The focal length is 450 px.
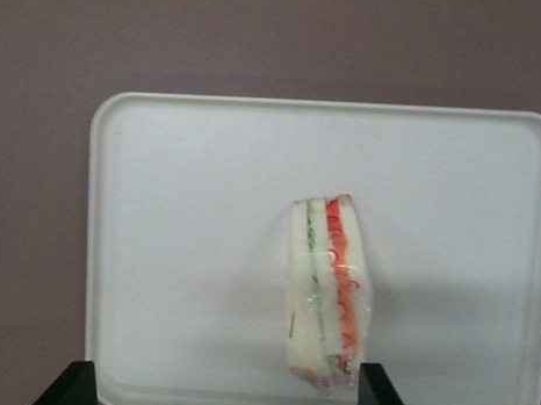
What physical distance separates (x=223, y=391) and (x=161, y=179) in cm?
18.5

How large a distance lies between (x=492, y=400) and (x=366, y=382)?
0.301 meters

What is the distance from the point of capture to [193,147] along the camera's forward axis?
0.367 m

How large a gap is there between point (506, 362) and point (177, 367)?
0.273m

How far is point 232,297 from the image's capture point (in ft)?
1.212

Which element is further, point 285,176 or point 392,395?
point 285,176

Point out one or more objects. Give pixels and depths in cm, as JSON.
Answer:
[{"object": "tray", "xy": [180, 230], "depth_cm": 36.9}]

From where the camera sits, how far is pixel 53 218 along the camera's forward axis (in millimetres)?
374

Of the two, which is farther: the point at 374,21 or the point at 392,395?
the point at 374,21

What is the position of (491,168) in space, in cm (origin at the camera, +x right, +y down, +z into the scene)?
(17.6, -2.7, 36.1)

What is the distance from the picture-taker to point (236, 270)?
369 mm

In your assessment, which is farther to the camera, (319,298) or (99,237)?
(99,237)

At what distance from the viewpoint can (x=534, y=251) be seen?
362mm

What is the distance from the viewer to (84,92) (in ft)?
1.216

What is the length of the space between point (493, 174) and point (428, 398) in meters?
0.191

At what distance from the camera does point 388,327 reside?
1.201 ft

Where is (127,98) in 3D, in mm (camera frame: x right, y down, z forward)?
(-116, -85, 367)

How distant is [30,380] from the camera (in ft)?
1.239
